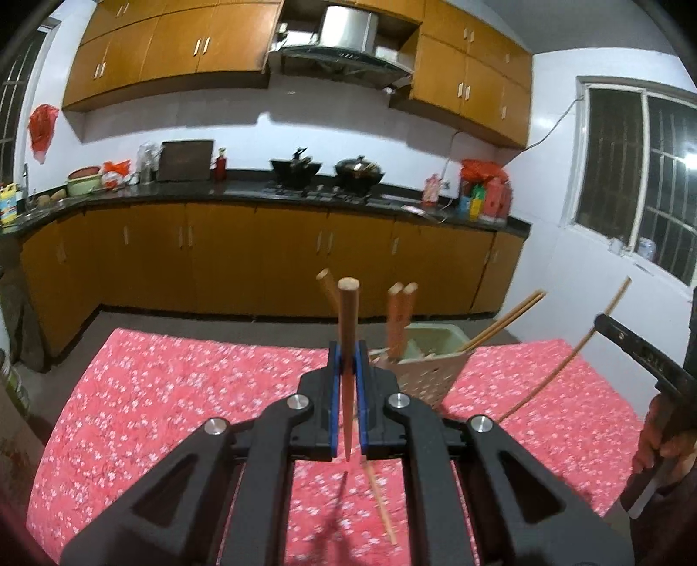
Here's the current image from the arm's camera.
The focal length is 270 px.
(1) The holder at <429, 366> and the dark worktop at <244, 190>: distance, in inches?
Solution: ~53.0 in.
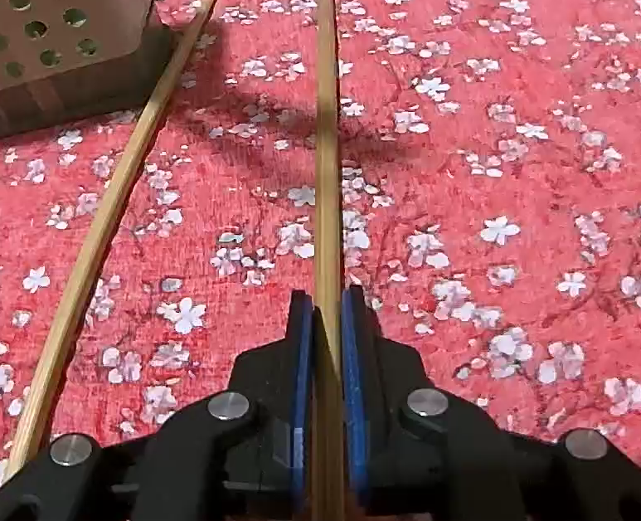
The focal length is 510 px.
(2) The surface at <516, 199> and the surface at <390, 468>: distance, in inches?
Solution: ~4.0 in.
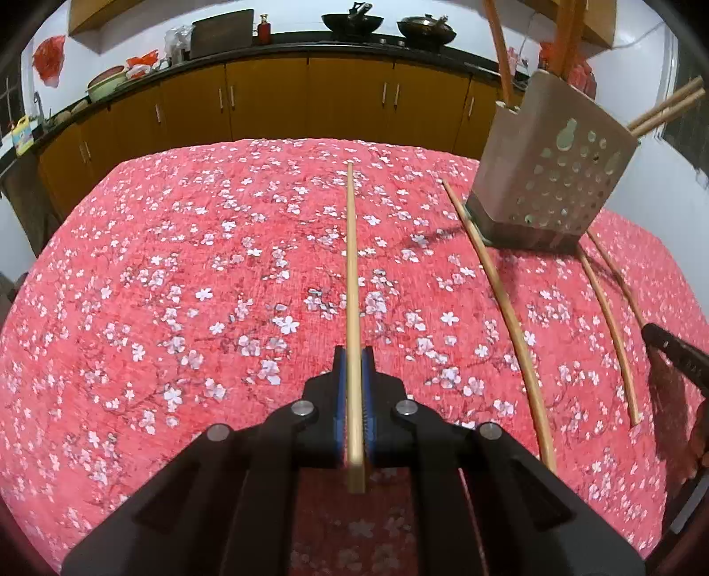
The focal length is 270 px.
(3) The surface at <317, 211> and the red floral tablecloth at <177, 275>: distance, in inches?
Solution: ~4.4 in.
